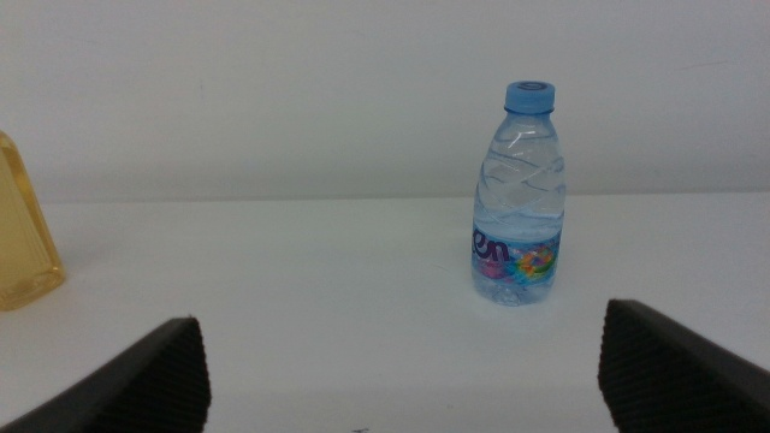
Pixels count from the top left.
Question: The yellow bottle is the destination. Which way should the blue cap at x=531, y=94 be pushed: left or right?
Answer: Left.

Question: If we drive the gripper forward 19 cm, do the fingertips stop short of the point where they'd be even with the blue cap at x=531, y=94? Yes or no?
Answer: Yes.

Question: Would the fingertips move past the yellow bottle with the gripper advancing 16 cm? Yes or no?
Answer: No.

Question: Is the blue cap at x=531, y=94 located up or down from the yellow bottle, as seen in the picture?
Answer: Up.

